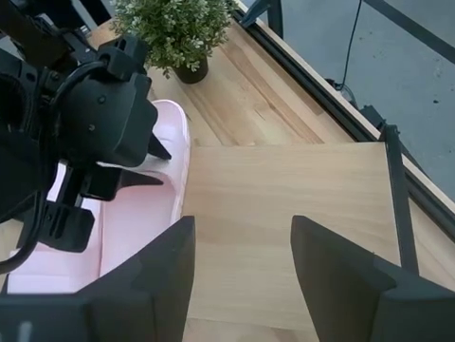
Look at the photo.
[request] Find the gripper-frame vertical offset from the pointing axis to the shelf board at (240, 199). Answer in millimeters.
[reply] down by 96
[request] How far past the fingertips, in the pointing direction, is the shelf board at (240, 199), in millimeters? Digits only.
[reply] 224
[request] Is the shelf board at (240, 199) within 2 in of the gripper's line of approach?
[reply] Nope
